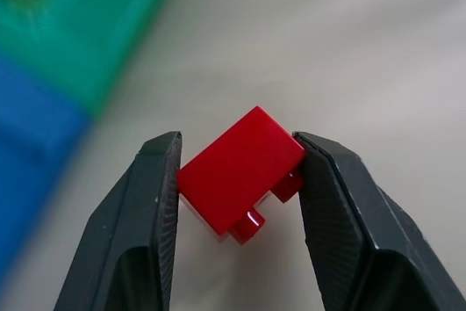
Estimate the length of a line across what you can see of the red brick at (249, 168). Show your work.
Actual span ≈ 3.3 cm
Opposite edges: (201, 217), (287, 132)
Apparent span = √((287 - 201)² + (217 - 132)²) = 121 px
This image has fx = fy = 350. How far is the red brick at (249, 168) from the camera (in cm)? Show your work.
Distance = focal length × actual span / apparent span = 350 × 3.3 / 121 = 9.5 cm
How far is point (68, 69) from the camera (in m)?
0.12
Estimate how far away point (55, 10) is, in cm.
12.4
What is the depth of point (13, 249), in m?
0.11
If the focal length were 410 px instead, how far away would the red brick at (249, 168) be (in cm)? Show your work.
Distance = focal length × actual span / apparent span = 410 × 3.3 / 121 = 11.2 cm
